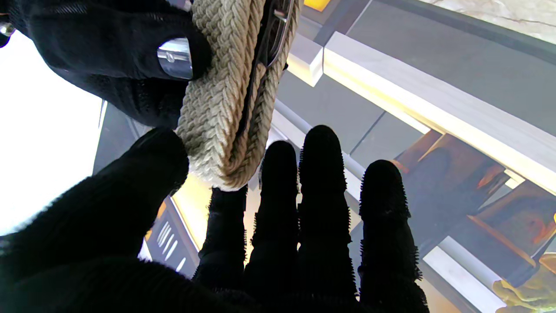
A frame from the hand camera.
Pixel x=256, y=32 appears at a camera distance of 8.8 centimetres.
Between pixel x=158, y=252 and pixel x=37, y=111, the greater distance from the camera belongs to pixel x=37, y=111.
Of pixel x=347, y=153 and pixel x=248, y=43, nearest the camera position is pixel x=248, y=43.
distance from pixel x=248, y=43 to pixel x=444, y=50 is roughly 36.3 centimetres
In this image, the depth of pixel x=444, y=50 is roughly 32.7 centimetres.
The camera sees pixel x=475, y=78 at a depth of 30.4 centimetres.
